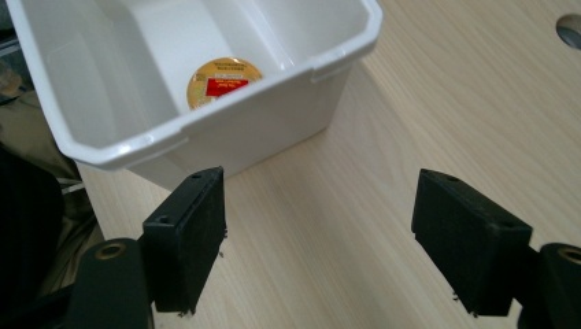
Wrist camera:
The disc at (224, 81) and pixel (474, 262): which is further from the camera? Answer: disc at (224, 81)
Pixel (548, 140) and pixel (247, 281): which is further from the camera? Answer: pixel (548, 140)
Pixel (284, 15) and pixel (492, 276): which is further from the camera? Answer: pixel (284, 15)
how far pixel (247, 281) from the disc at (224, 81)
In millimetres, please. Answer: 172
